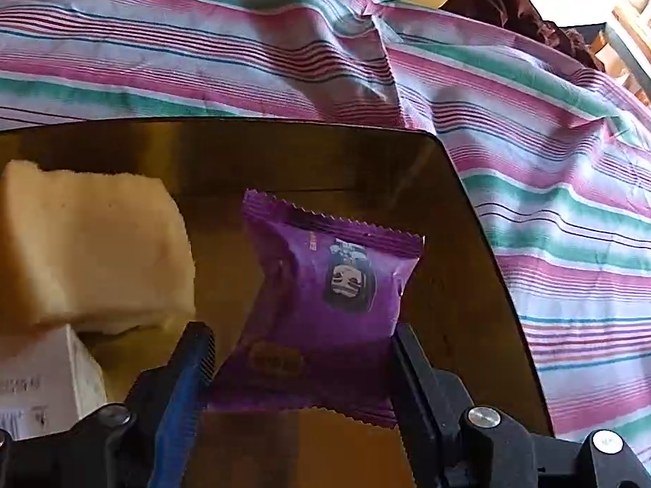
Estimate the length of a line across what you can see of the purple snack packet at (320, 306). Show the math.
Real size ≈ 5.2 cm
Edge pixels: (300, 409), (339, 217)
Size in the image = sqrt((339 - 300)^2 + (409 - 217)^2) = 196 px
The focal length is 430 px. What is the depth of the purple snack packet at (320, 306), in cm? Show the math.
Depth = focal length * real size / size in the image = 430 * 5.2 / 196 = 11.4 cm
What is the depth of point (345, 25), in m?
0.32
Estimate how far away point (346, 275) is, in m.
0.11
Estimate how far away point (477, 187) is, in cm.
26.9
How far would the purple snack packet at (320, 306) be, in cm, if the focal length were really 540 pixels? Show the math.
Depth = focal length * real size / size in the image = 540 * 5.2 / 196 = 14.3 cm
